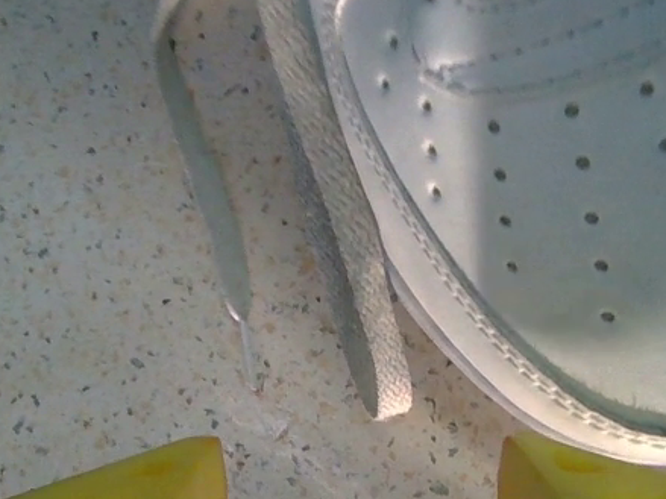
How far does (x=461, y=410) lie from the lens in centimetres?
14.3

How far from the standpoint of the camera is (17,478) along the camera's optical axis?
7.24 inches

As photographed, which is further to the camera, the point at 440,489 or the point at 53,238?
the point at 53,238

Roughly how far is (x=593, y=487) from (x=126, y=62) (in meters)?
0.166

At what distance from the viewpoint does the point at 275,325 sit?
16.0 cm

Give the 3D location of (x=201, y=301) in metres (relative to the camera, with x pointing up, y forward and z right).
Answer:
(-0.014, 0.167, -0.037)

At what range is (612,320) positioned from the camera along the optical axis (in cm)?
8.5

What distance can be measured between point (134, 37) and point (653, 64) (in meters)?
0.151

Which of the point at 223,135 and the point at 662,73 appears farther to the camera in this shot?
the point at 223,135

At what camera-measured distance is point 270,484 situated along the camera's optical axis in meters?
0.158

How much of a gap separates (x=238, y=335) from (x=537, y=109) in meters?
0.107

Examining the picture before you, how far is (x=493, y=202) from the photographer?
0.087 metres

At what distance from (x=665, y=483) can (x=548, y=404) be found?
20mm

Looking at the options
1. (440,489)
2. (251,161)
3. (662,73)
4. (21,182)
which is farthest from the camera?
(21,182)

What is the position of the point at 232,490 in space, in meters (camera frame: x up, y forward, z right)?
(-0.065, 0.161, -0.027)

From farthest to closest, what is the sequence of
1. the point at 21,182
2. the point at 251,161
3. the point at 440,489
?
the point at 21,182 > the point at 251,161 > the point at 440,489

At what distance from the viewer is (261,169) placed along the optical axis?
0.163m

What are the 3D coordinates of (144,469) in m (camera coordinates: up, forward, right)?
(-0.029, 0.080, -0.025)

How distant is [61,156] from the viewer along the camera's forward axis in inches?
7.28

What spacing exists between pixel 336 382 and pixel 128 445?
0.217 feet

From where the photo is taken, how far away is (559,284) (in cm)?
8.7

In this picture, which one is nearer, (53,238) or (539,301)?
(539,301)

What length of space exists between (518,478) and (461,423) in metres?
0.061
